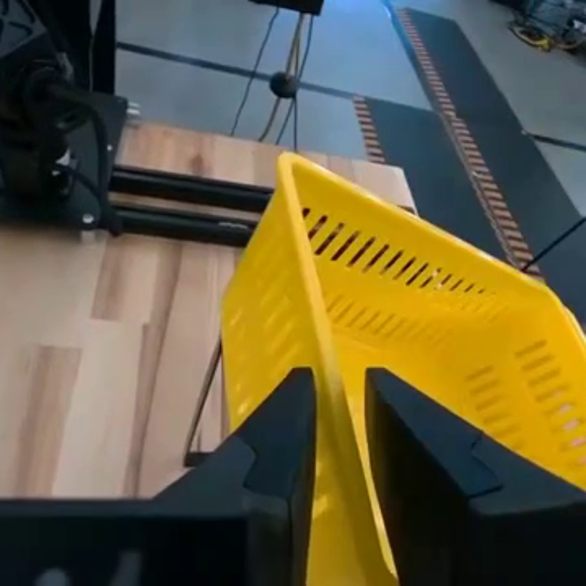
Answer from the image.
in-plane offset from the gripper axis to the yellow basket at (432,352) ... Right 0.055 m, then down 0.059 m.
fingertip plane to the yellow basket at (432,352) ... 0.133 m.
